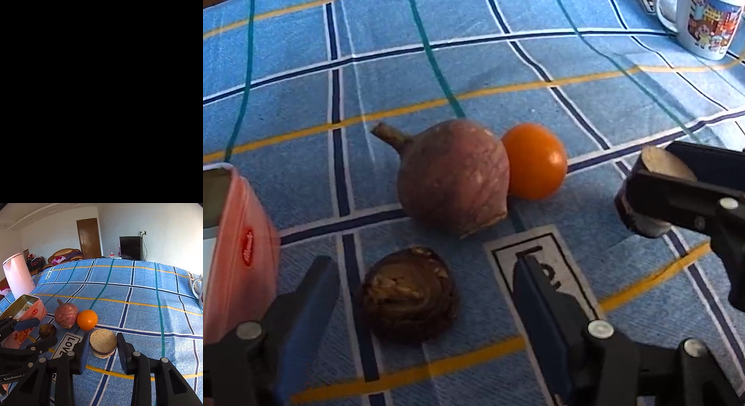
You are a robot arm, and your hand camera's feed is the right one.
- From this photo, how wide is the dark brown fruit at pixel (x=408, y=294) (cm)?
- About 3.5 cm.
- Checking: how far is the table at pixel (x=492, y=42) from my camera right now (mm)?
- About 281 mm.
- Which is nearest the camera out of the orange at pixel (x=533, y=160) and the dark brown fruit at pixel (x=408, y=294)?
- The dark brown fruit.
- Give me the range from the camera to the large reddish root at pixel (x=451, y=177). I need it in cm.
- About 12.7 cm.
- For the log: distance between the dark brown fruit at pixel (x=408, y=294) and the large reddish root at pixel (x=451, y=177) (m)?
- About 0.045 m.
